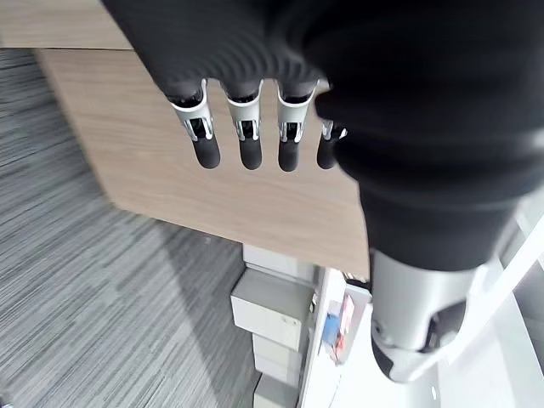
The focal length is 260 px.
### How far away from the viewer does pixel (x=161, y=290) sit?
45.2 inches

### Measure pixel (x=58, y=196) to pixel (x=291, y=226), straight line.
24.0 inches

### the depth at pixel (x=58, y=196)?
26.4 inches

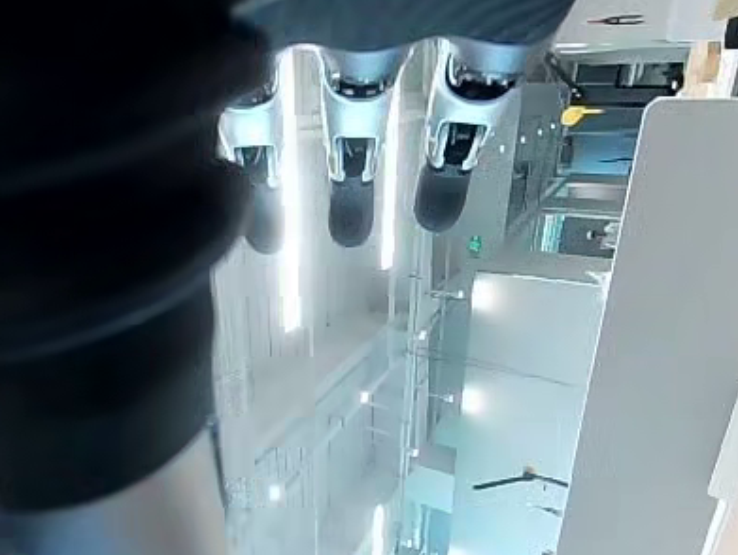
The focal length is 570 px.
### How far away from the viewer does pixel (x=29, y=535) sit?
3.8 inches

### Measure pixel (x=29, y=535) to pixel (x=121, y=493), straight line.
0.9 inches

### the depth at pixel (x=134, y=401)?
3.1 inches

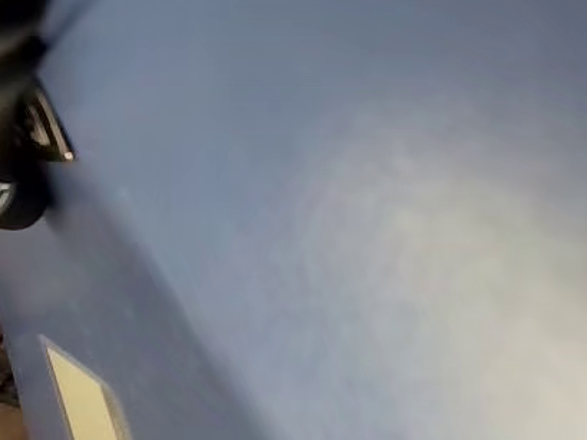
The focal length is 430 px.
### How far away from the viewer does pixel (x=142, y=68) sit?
2.8 inches

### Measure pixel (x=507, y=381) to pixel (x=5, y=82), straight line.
3.5 inches

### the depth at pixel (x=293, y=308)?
2.5 inches

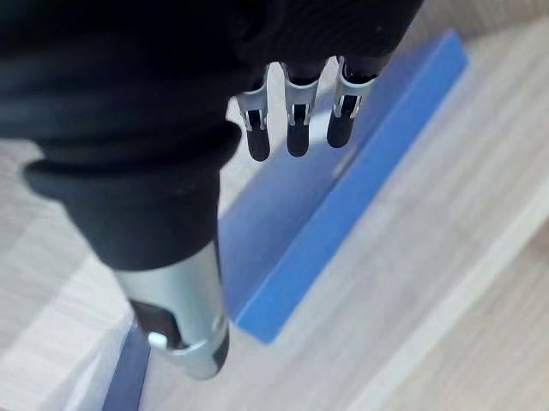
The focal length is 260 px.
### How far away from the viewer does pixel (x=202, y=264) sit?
2.5 inches

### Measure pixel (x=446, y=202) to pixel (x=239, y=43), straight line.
6.8 inches

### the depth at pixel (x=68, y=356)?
16.9 inches

